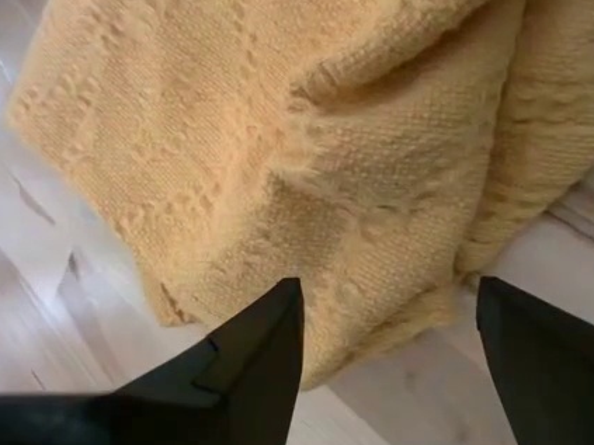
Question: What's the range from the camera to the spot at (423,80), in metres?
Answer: I'd estimate 0.109 metres.

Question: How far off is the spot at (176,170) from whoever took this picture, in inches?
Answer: 6.7 inches, roughly.

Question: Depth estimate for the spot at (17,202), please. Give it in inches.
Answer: It's about 11.3 inches away.

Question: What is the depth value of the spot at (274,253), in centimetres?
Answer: About 14.7 centimetres from the camera.

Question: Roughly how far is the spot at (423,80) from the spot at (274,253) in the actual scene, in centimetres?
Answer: About 7.0 centimetres apart.

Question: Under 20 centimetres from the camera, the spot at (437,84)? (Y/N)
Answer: Y.

